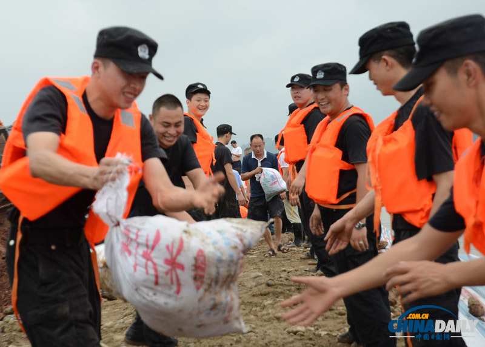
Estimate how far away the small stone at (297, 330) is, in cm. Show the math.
Edge pixels: (285, 329), (305, 331)
Real span ≈ 18.6 cm
Span in pixels = sqrt((305 - 285)^2 + (331 - 329)^2) = 20 px
Focal length ≈ 450 px
Distance = focal length * real span / span in pixels = 450 * 18.6 / 20 = 418.5 cm
